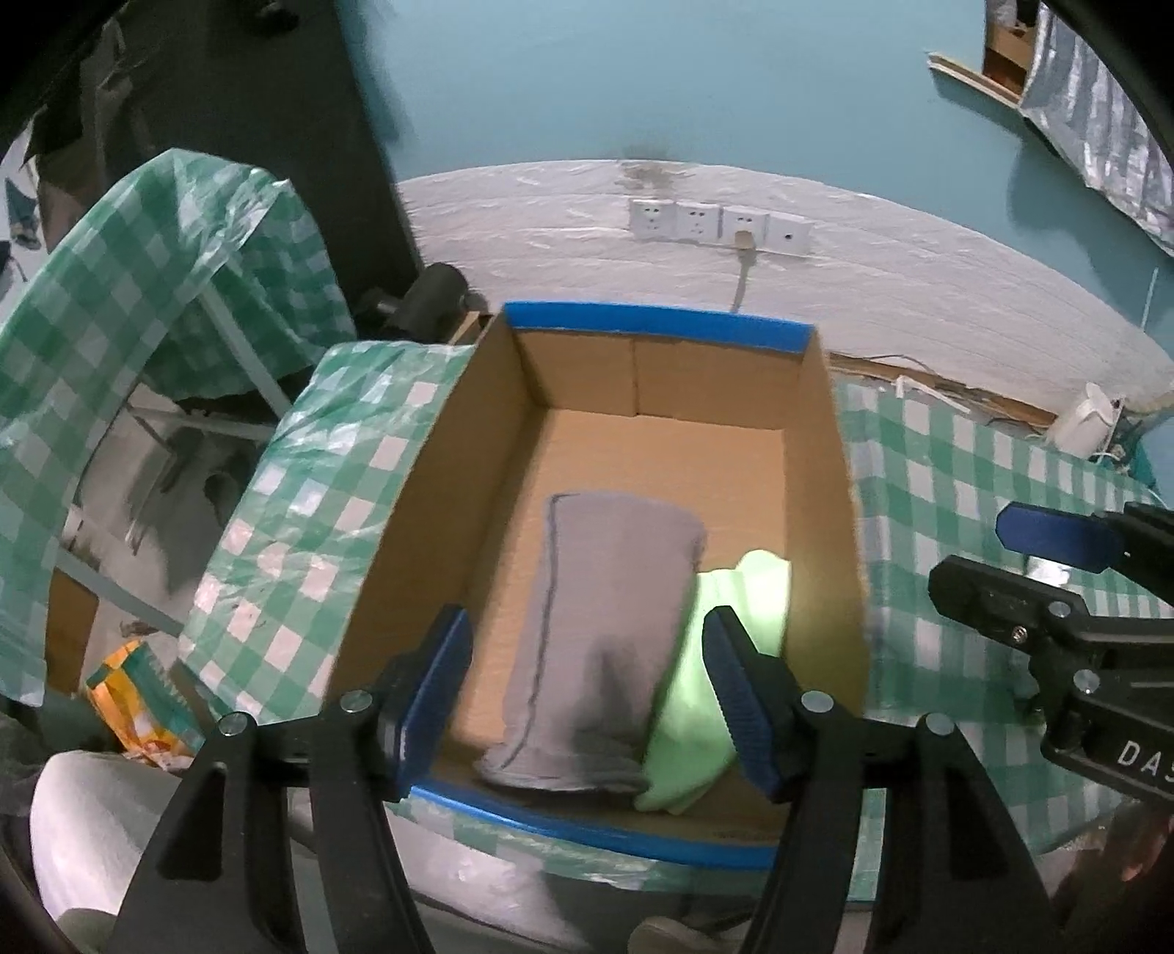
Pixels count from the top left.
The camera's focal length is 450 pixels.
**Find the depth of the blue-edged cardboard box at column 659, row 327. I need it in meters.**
0.293 meters

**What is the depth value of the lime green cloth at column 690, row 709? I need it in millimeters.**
229 millimeters

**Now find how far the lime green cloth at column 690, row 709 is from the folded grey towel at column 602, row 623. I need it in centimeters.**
7.3 centimeters

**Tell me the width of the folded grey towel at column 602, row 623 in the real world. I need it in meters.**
0.089 meters

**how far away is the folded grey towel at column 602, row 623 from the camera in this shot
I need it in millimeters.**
236 millimeters

